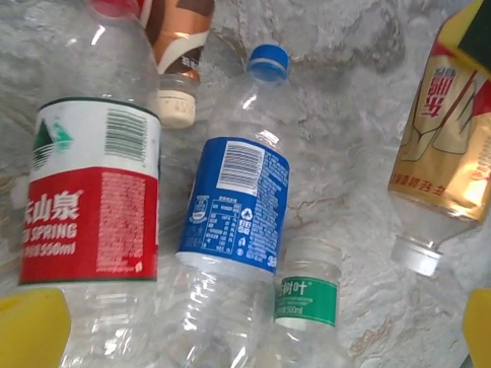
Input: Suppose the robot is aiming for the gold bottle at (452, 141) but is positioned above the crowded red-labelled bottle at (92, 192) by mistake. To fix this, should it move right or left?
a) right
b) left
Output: a
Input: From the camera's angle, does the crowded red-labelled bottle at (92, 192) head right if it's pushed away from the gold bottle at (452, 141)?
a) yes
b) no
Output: b
